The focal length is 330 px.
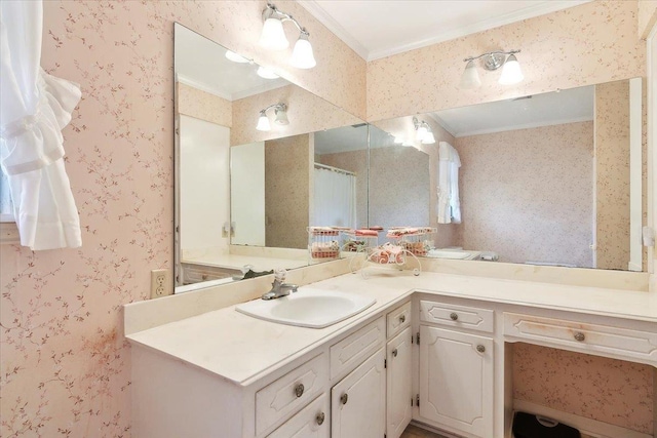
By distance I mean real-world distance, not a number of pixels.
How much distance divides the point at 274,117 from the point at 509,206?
1.62 metres

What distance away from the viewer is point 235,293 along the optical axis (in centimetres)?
149

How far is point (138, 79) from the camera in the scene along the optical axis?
1171 millimetres

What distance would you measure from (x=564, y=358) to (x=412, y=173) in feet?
5.05

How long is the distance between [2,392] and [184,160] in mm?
887

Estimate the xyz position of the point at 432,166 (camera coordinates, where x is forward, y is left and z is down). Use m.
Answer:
(2.42, -0.78, -0.39)

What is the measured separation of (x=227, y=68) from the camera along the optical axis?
1.52 m

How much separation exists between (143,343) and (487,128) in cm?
229

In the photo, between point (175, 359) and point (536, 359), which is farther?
point (536, 359)

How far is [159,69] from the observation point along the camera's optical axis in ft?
4.07

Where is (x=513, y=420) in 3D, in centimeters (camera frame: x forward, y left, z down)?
(199, -113, 123)

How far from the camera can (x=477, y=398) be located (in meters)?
1.68

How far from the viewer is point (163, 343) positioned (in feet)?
3.44

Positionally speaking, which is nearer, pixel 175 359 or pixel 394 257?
pixel 175 359

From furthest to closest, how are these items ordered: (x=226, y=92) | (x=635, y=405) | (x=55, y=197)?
(x=635, y=405) > (x=226, y=92) > (x=55, y=197)

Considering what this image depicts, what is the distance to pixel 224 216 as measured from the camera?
1.52 m

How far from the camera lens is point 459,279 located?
6.90 feet

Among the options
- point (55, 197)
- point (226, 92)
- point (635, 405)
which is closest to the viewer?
point (55, 197)

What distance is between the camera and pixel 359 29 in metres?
2.30

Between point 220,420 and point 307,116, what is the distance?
5.61 ft

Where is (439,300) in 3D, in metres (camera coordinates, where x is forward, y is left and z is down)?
(1.77, -0.61, 0.44)

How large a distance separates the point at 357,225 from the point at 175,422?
182 centimetres

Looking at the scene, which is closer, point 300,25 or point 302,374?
point 302,374
